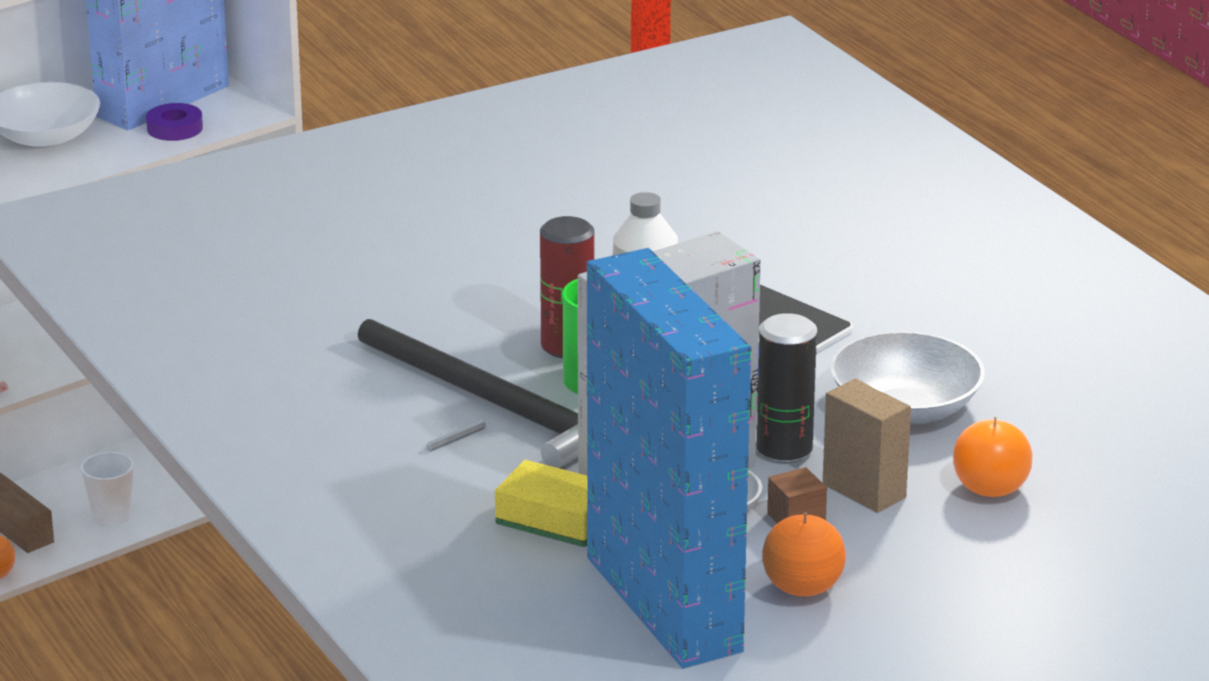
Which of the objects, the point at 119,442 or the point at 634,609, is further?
the point at 119,442

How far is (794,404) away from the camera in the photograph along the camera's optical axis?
3155mm

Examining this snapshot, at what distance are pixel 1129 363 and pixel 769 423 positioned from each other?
1.337 feet

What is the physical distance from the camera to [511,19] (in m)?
5.868

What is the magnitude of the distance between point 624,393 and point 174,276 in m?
0.779

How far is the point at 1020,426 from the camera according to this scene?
3247 millimetres

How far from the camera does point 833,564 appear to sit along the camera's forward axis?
2.965 metres

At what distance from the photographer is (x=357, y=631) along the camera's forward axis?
2.949 meters

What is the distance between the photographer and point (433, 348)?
3325mm

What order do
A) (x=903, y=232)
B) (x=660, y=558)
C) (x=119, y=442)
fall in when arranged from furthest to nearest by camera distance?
1. (x=119, y=442)
2. (x=903, y=232)
3. (x=660, y=558)

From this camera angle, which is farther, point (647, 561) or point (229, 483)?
point (229, 483)

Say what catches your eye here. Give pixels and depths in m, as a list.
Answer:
- hammer [482, 388]: 3.274 m
- bowl [913, 371]: 3.314 m

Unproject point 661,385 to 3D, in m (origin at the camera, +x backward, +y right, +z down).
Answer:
(-2.808, 0.047, 0.037)

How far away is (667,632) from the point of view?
2.912m

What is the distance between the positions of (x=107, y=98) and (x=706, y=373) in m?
1.691

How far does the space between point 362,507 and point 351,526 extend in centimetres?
3.3

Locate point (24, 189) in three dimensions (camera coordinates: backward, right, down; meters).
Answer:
(-4.127, -0.698, -0.181)

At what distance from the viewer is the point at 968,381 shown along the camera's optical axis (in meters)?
3.273
